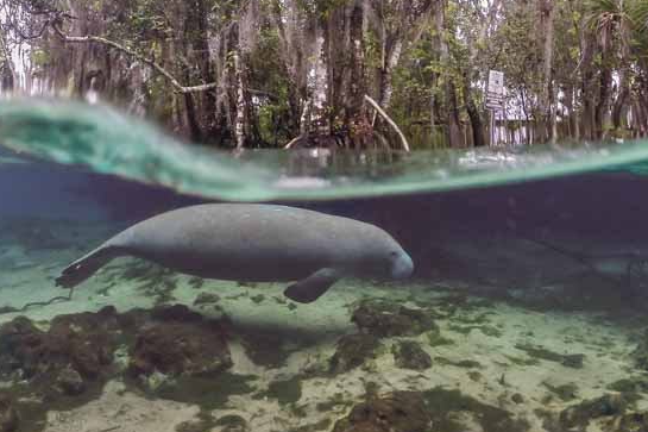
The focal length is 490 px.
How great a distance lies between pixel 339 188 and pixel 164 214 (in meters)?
2.48

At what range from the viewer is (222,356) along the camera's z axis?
4.41 meters

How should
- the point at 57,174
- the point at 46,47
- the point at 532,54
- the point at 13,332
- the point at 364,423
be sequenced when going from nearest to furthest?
the point at 364,423, the point at 13,332, the point at 57,174, the point at 46,47, the point at 532,54

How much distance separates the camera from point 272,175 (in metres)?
6.18

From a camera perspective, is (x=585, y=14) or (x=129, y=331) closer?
(x=129, y=331)

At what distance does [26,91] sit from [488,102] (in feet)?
26.7

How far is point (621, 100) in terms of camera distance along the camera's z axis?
10.4 m

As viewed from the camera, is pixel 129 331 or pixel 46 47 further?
pixel 46 47

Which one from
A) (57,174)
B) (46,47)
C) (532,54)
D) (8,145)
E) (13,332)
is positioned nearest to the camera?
(13,332)

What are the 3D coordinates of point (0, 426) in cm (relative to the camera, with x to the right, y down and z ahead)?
(-240, 156, 369)

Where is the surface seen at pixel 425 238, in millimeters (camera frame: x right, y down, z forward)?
(1461, 325, 7032)

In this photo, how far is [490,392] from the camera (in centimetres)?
425

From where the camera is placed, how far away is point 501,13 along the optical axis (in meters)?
11.0

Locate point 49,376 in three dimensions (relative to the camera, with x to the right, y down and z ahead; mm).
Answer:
(-2358, 1379, 4260)

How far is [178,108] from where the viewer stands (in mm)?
9403

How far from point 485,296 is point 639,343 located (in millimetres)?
1703

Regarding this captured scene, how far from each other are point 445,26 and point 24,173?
898 centimetres

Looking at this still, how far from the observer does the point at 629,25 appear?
1000 cm

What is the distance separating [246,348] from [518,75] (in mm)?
9349

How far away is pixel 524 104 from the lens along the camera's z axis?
37.0 ft

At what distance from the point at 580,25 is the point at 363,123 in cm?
548

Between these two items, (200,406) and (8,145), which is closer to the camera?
(200,406)

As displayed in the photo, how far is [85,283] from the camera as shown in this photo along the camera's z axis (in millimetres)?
5795
